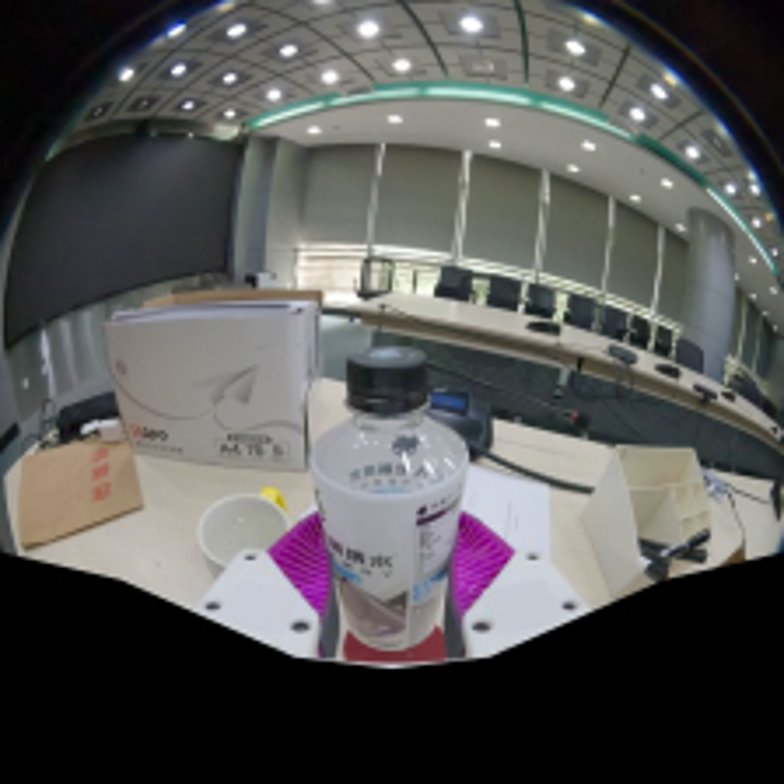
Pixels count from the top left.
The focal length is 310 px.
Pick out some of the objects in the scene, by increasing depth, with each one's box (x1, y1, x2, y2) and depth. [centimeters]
white cup: [196, 494, 290, 574]; 23.5 cm
white paper sheet: [462, 466, 550, 556]; 36.7 cm
black electronic device: [427, 388, 494, 458]; 51.7 cm
black electronic device: [609, 343, 637, 364]; 133.0 cm
black office chair: [564, 294, 595, 329]; 367.1 cm
black office chair: [602, 304, 626, 340]; 372.4 cm
black office chair: [630, 315, 651, 350]; 383.9 cm
black office chair: [525, 284, 556, 318]; 416.4 cm
black office chair: [486, 276, 522, 312]; 420.4 cm
black office chair: [434, 266, 472, 301]; 428.8 cm
black office chair: [357, 256, 396, 301]; 456.0 cm

